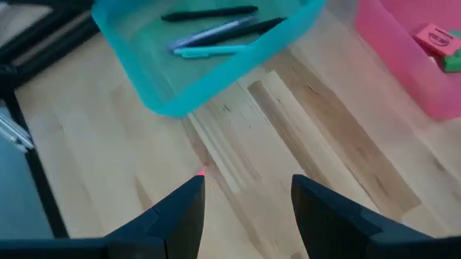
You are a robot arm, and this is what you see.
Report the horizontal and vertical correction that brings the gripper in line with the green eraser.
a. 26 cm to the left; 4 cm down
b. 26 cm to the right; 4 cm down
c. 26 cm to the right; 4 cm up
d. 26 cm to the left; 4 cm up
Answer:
c. 26 cm to the right; 4 cm up
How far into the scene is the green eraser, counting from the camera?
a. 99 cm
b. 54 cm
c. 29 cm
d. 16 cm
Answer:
c. 29 cm
